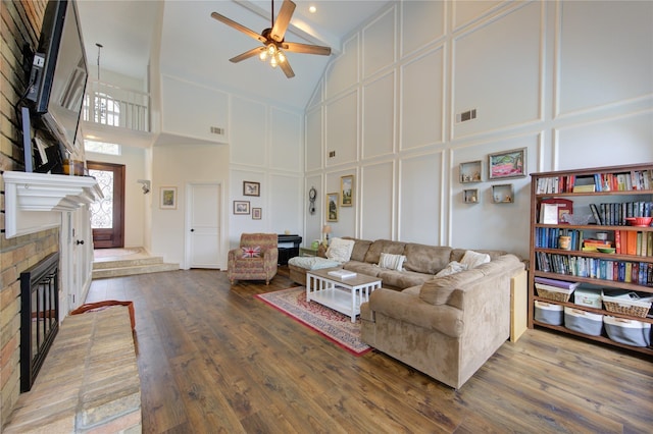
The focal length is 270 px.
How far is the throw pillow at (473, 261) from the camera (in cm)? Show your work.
Edges: (460, 264), (488, 253)
Physical span ≈ 38.7 cm
Span in the image = √((488 - 460)² + (264 - 253)²) = 30 px
Distance = focal length · physical span / span in the image = 270 · 38.7 / 30 = 348.3 cm
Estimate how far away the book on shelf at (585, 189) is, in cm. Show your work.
Edges: (573, 189), (595, 188)
Physical span ≈ 23.1 cm
Span in the image = √((595 - 573)² + (189 - 188)²) = 22 px
Distance = focal length · physical span / span in the image = 270 · 23.1 / 22 = 283.5 cm
